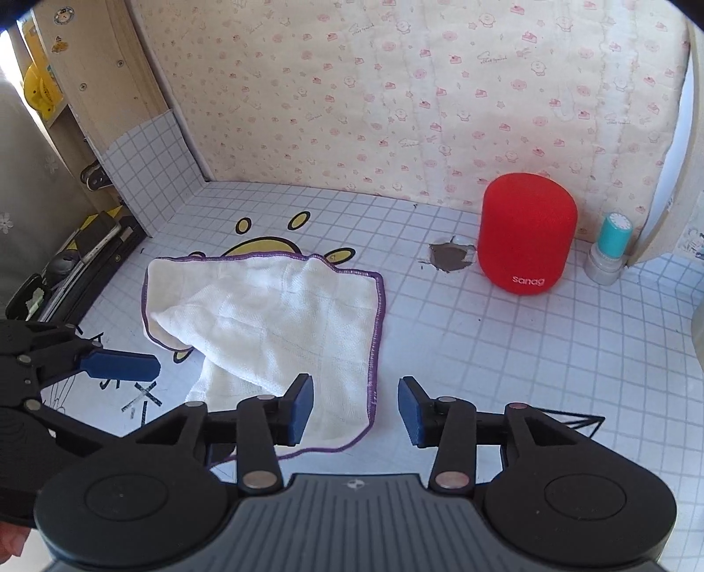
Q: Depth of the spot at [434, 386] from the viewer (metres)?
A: 0.218
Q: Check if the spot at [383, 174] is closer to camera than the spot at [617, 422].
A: No.
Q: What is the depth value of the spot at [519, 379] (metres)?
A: 0.207
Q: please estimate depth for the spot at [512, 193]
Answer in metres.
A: 0.209
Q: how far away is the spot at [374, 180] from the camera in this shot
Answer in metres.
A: 0.349
